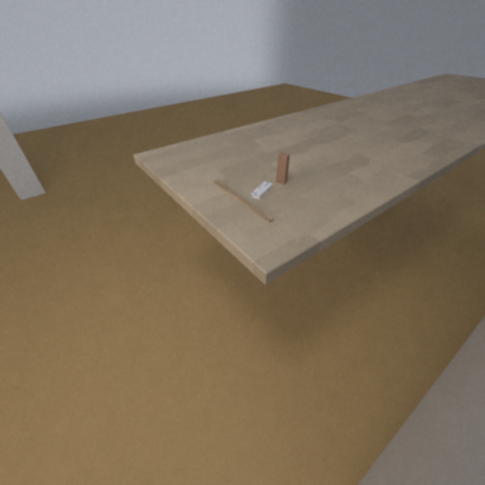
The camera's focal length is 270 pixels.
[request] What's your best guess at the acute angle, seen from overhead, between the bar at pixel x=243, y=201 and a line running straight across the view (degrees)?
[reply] 54
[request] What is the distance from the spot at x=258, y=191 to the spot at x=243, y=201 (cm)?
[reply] 4.9
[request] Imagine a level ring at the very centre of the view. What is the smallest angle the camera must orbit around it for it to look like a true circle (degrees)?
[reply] 49
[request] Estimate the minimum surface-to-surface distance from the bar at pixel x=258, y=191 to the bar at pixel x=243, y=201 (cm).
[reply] 2.0
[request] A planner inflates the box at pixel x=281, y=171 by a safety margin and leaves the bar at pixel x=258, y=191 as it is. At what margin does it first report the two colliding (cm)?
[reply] 2.2
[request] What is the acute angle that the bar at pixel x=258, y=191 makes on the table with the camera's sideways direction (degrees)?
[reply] 58
